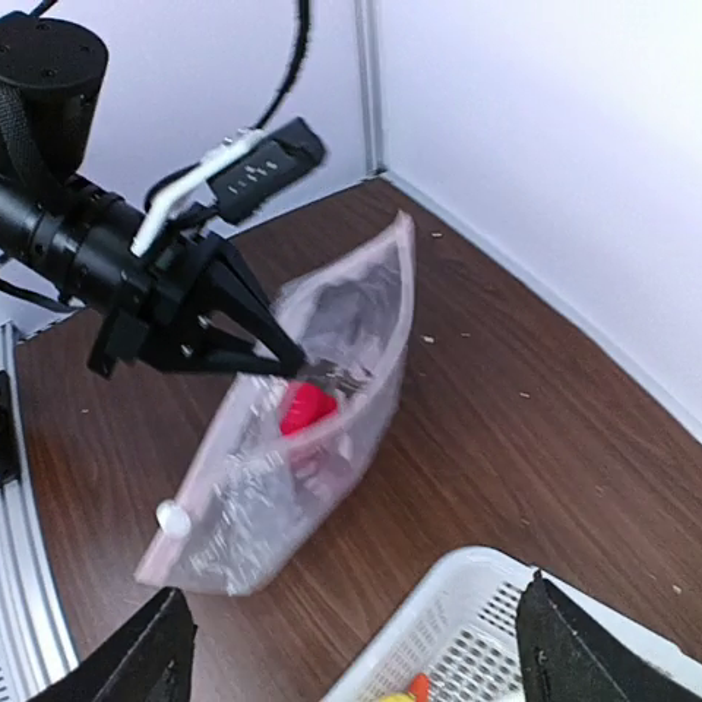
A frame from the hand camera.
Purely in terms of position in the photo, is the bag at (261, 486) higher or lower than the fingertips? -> The bag at (261, 486) is higher in the photo.
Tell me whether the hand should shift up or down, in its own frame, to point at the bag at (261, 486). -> Shift down.
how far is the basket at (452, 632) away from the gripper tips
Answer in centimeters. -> Close to 35.0 centimeters.
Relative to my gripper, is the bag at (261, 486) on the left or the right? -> Easy: left.
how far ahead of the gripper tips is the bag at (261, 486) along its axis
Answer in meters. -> Approximately 0.154 meters.
